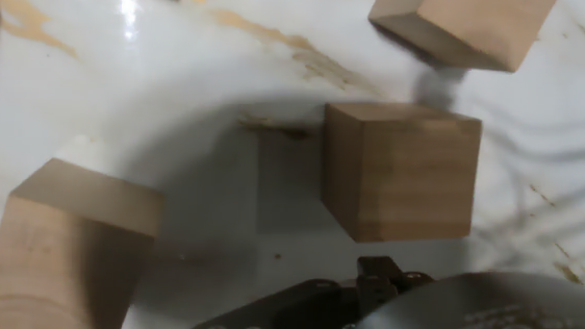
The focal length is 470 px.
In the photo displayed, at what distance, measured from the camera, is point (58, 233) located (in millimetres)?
187

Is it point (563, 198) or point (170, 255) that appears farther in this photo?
point (563, 198)

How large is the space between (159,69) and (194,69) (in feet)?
0.056

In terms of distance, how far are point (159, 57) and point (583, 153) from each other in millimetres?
271

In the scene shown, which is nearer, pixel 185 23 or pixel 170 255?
pixel 185 23

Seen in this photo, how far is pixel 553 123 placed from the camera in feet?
0.978

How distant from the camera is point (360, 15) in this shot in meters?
0.255

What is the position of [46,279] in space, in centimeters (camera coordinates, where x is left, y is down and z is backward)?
(9.8, 4.6, -18.9)

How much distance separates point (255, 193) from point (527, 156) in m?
0.175

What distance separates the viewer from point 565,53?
287 mm

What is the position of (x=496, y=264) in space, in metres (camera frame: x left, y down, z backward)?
(-0.136, 0.067, -0.317)

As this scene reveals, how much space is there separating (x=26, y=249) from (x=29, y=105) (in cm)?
7.9

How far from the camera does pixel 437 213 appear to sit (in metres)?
0.228

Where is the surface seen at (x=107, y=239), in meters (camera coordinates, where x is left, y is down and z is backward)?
(0.075, 0.030, -0.192)

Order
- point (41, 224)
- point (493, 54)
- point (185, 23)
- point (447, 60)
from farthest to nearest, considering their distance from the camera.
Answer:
point (447, 60) > point (185, 23) > point (493, 54) > point (41, 224)

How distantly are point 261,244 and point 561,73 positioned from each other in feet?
0.692

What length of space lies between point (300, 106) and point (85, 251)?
0.130 meters

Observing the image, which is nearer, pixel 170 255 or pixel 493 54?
pixel 493 54

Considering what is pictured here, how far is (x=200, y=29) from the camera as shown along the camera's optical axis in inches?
9.38

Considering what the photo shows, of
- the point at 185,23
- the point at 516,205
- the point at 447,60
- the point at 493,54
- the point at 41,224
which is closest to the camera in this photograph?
the point at 41,224

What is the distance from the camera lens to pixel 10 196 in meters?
0.181

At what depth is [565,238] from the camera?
1.062 feet

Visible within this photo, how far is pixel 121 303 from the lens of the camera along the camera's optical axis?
0.199m
